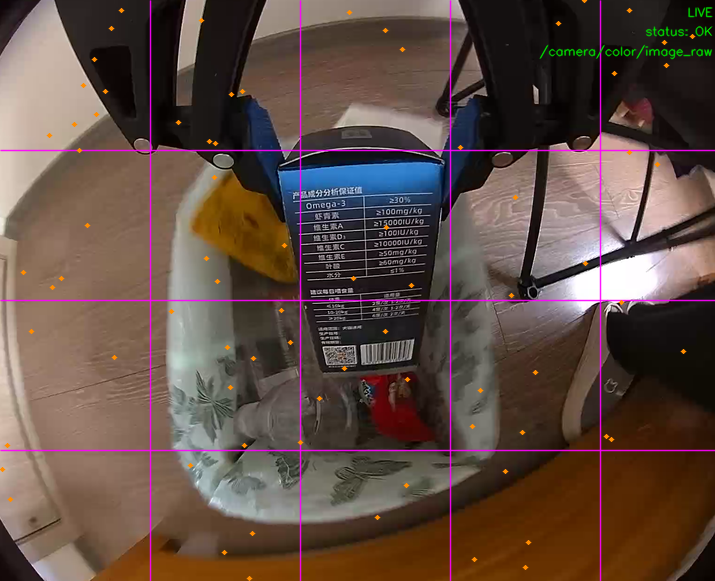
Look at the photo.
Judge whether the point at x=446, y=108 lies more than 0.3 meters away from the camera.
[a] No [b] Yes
b
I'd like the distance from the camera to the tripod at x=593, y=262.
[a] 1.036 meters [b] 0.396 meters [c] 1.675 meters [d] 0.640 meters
b
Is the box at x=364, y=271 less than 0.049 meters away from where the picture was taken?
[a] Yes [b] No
b
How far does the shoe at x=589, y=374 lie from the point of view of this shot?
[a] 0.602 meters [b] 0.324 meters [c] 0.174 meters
b
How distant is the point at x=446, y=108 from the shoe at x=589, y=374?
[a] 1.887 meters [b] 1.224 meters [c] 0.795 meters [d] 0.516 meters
d
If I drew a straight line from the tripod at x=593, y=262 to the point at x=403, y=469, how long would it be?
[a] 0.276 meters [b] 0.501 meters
b
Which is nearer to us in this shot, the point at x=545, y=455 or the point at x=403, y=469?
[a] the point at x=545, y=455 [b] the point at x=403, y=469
b
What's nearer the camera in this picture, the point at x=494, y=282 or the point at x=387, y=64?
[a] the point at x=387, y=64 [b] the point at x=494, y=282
b
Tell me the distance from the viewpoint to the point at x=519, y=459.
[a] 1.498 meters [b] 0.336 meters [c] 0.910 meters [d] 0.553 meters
b
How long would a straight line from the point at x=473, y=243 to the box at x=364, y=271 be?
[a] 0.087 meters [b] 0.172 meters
a
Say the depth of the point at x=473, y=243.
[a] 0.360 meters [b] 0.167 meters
b
